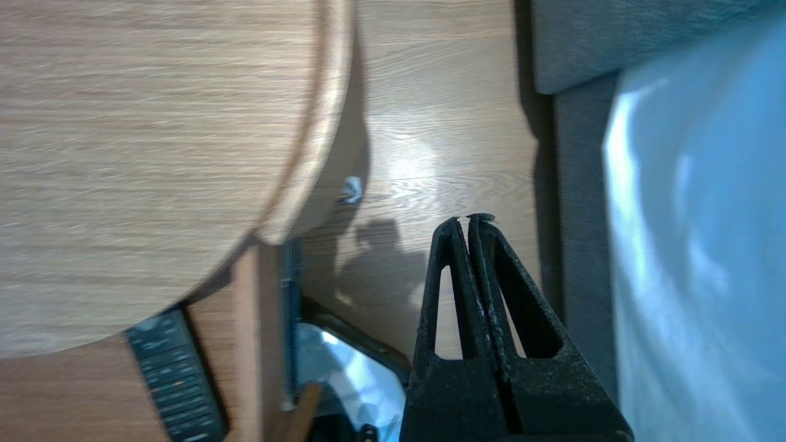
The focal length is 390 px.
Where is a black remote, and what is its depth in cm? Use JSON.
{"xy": [170, 364], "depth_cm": 31.0}
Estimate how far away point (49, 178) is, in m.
0.226
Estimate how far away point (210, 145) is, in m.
0.226
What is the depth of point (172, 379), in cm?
31.0
